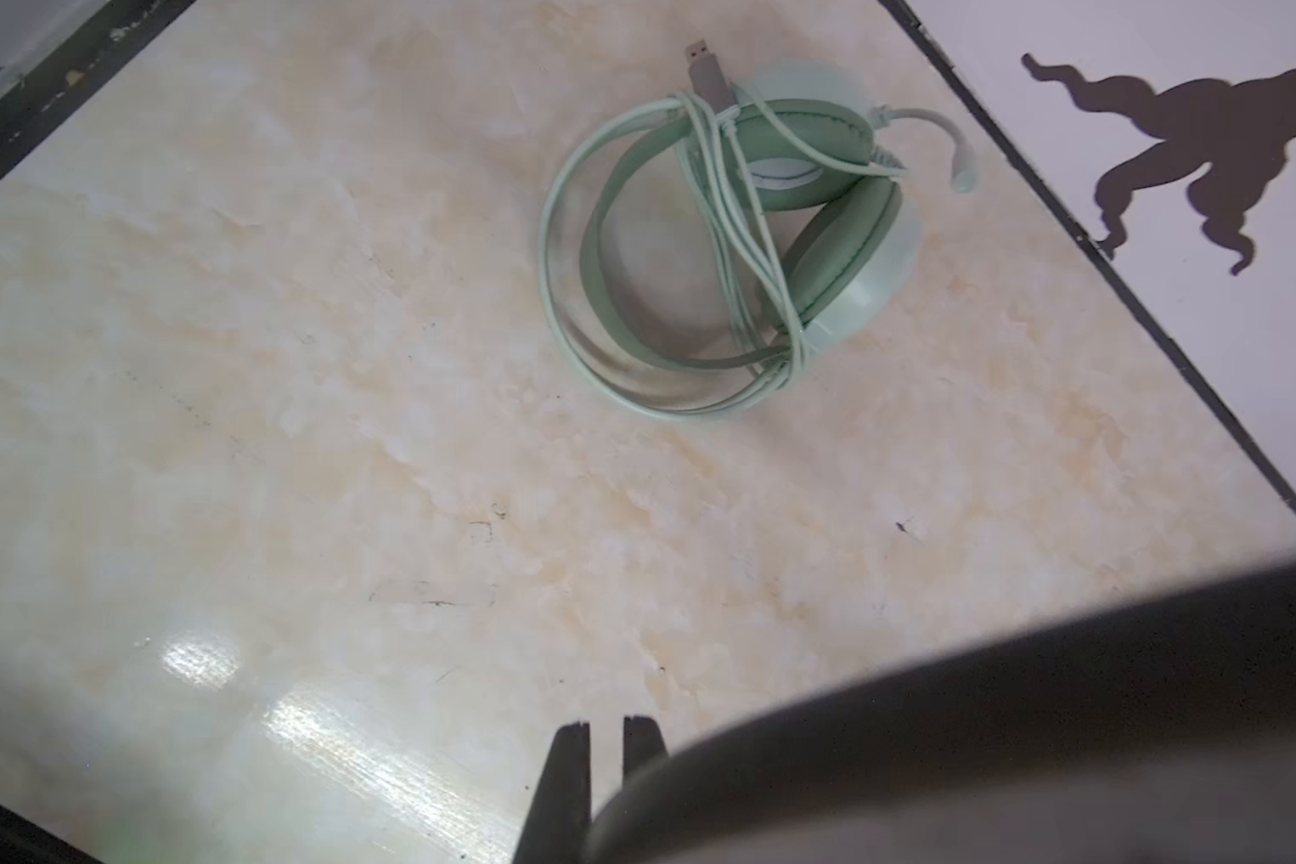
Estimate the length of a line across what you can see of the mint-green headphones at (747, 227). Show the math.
Real span ~ 18.6 cm
Edge pixels: (640, 105), (844, 337)
Apparent span = sqrt((844 - 640)**2 + (337 - 105)**2) = 309 px
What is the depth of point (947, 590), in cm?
43.3
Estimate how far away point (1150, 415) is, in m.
0.504
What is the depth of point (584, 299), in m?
0.362
